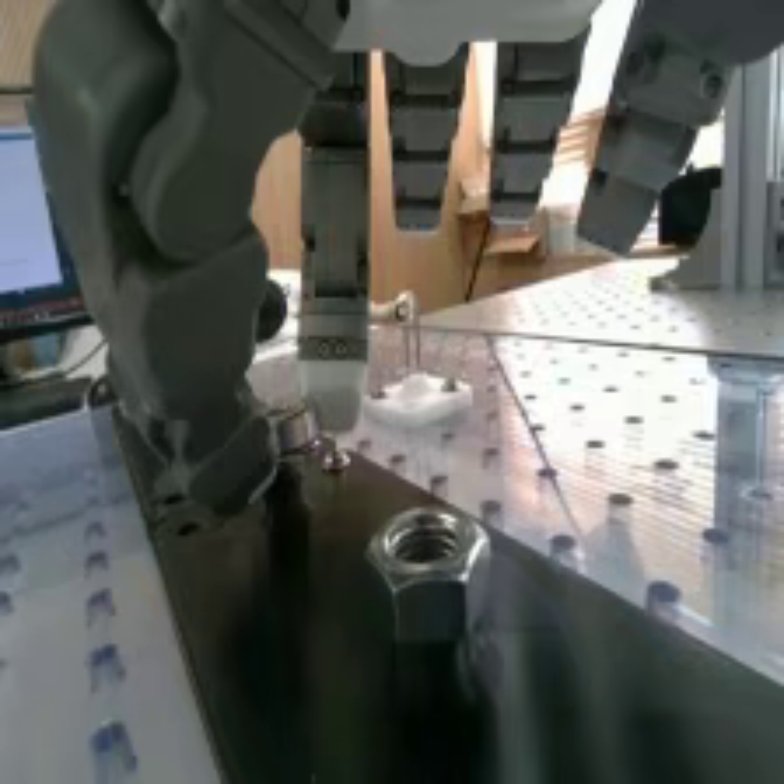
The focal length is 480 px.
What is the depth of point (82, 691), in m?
0.100
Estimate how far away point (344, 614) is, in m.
0.098
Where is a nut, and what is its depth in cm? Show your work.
Pixel: (435, 565)
Endpoints: (379, 575), (488, 575)
Size in the image = 488 - 379 = 109 px
Actual size ≈ 1.8 cm
Depth = focal length · actual size / size in the image = 480 · 1.8 / 109 = 7.9 cm
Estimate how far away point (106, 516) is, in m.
0.177
